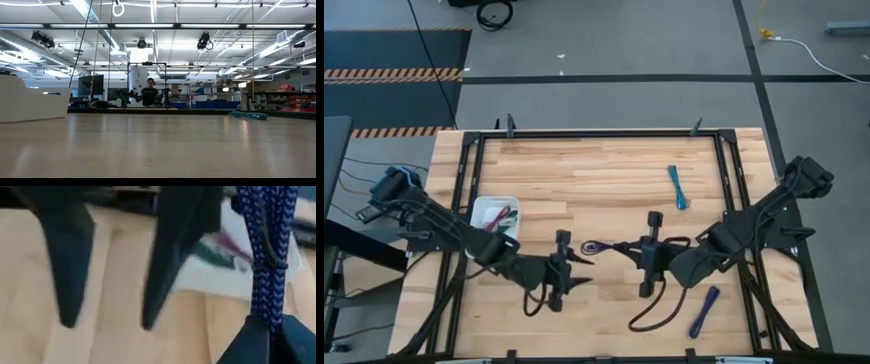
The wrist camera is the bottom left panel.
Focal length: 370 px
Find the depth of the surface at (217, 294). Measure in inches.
20.8 inches
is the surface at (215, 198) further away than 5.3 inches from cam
yes
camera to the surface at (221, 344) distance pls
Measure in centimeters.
47.3 centimeters
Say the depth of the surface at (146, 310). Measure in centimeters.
17.6 centimeters
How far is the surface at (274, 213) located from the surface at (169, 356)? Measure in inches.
14.5 inches
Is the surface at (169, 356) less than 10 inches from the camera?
no
